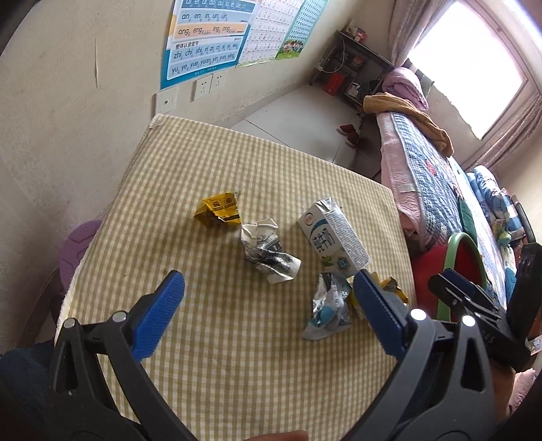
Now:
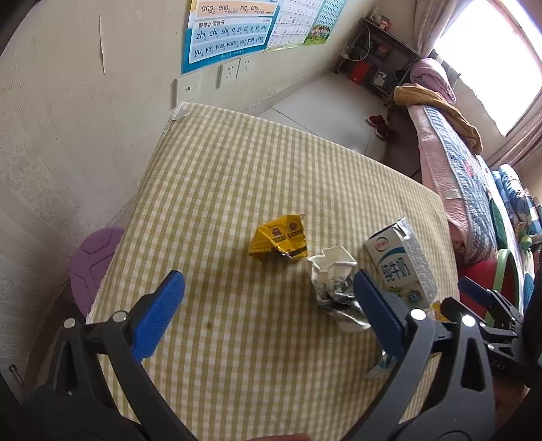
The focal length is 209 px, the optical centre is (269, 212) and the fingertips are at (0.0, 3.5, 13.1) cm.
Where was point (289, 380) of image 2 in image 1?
[227, 325]
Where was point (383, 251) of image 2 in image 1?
[311, 224]
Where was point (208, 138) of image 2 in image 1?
[175, 141]
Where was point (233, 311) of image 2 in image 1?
[183, 262]
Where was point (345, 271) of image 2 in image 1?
[267, 231]
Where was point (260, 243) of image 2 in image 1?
[202, 210]
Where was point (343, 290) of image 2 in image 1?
[265, 246]
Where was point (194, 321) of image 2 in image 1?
[154, 268]
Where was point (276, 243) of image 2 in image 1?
[215, 211]
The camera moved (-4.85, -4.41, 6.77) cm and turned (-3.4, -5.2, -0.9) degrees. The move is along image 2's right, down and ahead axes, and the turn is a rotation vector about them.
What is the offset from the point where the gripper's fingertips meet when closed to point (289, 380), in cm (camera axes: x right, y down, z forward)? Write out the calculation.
Match in image 1: (227, 325)
Lens distortion: too large to triangulate
Estimated depth ~ 14.7 cm
Right of the camera ~ 1.8 cm
Down from the camera ~ 15.6 cm
Offset = (right, down, depth) - fingertips = (1.8, 15.6, 14.7) - (0.0, 3.5, 13.1) = (1.8, 12.1, 1.6) cm
If I closed now, would that point be between the fingertips? no
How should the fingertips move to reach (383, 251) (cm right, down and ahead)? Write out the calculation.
Match in image 1: (311, 224)
Lens distortion: too large to triangulate
Estimated depth ~ 21.5 cm
Right of the camera ~ 13.3 cm
Down from the camera ~ 4.5 cm
Offset = (right, down, depth) - fingertips = (13.3, 4.5, 21.5) - (0.0, 3.5, 13.1) = (13.3, 1.0, 8.4) cm
If I closed now, would that point be between the fingertips? no
